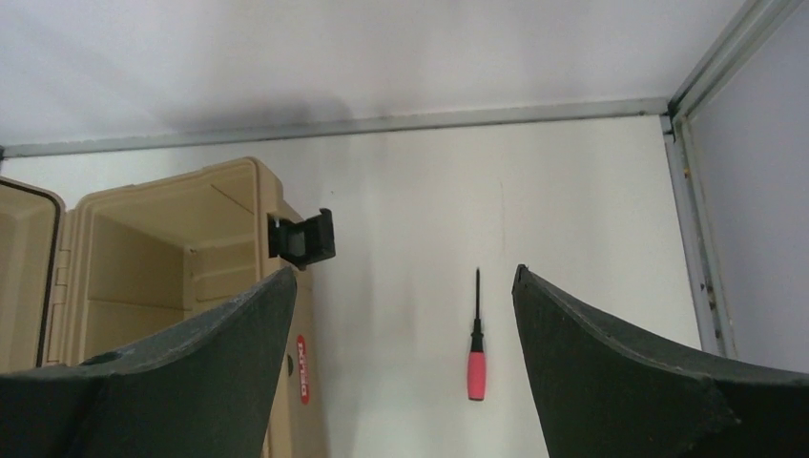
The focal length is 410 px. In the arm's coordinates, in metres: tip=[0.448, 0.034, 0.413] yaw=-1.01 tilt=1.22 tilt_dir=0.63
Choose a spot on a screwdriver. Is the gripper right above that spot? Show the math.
Screwdriver: pixel (476, 369)
Where the gripper would land: (458, 339)
Gap right in the picture ≈ 0.021 m
Gap up in the picture ≈ -0.037 m
Picture right, in the arm's axes = (cos(yaw), sin(yaw)) = (cos(-1.01), sin(-1.01)) = (0.532, -0.847)
Picture up, in the arm's axes = (-sin(yaw), cos(yaw)) = (0.847, 0.532)
Move = gap right * picture right + gap up * picture up = 0.021 * (0.532, -0.847) + (-0.037) * (0.847, 0.532) = (-0.020, -0.037) m
Goal = tip + move = (0.448, 0.034) + (-0.020, -0.037) = (0.428, -0.003) m
Length of the move = sqrt((-0.020)^2 + (-0.037)^2) = 0.042 m
Lined up (within 0.02 m)? 0.042 >= 0.02, so no
